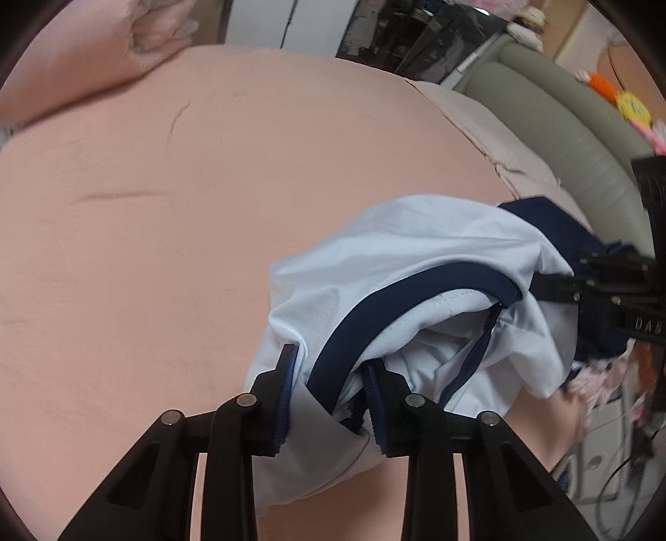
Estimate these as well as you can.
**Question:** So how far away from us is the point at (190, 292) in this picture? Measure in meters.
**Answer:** 0.204

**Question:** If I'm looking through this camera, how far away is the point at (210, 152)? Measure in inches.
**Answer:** 11.4

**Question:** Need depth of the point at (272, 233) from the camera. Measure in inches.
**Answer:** 10.1

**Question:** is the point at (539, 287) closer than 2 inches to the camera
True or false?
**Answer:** False.

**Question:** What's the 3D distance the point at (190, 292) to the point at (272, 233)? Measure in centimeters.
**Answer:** 10.1

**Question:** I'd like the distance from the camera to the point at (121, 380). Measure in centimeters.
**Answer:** 14.8

